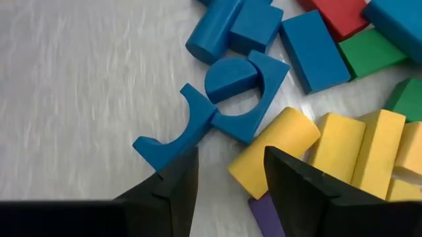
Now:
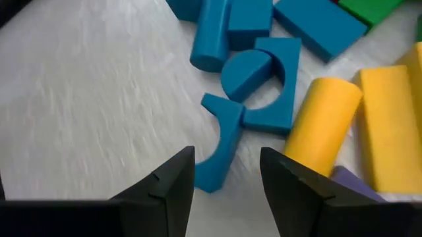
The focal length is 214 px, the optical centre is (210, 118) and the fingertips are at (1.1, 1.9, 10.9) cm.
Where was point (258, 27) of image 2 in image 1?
[257, 39]
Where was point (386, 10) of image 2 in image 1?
[374, 68]
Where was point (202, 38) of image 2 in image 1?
[204, 29]
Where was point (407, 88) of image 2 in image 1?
[357, 144]
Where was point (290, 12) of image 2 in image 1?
[293, 36]
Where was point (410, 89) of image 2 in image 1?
[359, 145]
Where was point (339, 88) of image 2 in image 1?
[302, 124]
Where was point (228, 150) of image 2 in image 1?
[190, 141]
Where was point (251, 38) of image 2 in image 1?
[248, 46]
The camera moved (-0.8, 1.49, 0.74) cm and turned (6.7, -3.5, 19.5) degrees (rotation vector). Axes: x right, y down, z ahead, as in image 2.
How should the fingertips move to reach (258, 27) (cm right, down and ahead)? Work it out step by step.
Same point in image 1: (257, 39)
Lens distortion: small
With the camera's turn undone = (257, 39) rotated by (-6.7, 3.5, -19.5) degrees = (244, 52)
Shift in y = 52 − 27 = 25 px
Pixels from centre = 52 − 118 = -66 px
Depth = (focal length × move down − pixels from centre × move ahead) / shift = (214 × 1.49 − (-66) × 0.74) / 25 = (318.86 − (-48.84)) / 25 = 367.7 / 25 = 14.7 cm
Right of the camera = (x − centre x) × depth / focal length = (258 − 210) × 14.7 / 214 = 3.3 cm
Down from the camera = (y − centre y) × depth / focal length = (27 − 118) × 14.7 / 214 = -6.3 cm
Offset = (right, down, depth) − fingertips = (3.3, -6.3, 14.7) − (1.1, 1.9, 10.9) = (2.2, -8.2, 3.8) cm
Is that point where the fingertips would close? no
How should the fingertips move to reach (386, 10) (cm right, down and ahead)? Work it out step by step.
Same point in image 1: (374, 68)
Lens distortion: small
With the camera's turn undone = (374, 68) rotated by (-6.7, 3.5, -19.5) degrees = (366, 37)
Shift in y = 37 − 10 = 27 px
Pixels from centre = 37 − 118 = -81 px
Depth = (focal length × move down − pixels from centre × move ahead) / shift = (214 × 1.49 − (-81) × 0.74) / 27 = (318.86 − (-59.94)) / 27 = 378.8 / 27 = 14.0 cm
Right of the camera = (x − centre x) × depth / focal length = (386 − 210) × 14.0 / 214 = 11.5 cm
Down from the camera = (y − centre y) × depth / focal length = (10 − 118) × 14.0 / 214 = -7.1 cm
Offset = (right, down, depth) − fingertips = (11.5, -7.1, 14.0) − (1.1, 1.9, 10.9) = (10.4, -9.0, 3.1) cm
Is that point where the fingertips would close? no
